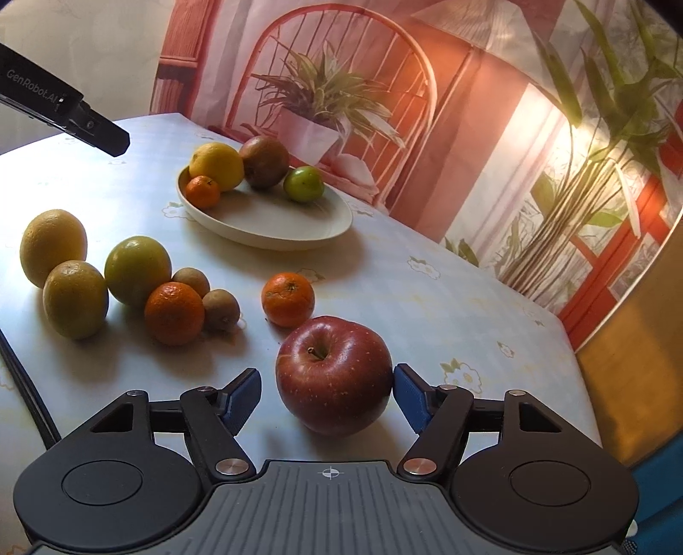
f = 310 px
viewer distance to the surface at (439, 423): 0.074 meters
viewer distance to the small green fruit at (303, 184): 0.367 meters
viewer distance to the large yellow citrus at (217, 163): 0.309 meters
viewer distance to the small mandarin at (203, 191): 0.292 meters
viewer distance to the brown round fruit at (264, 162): 0.350 meters
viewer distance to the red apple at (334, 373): 0.121 meters
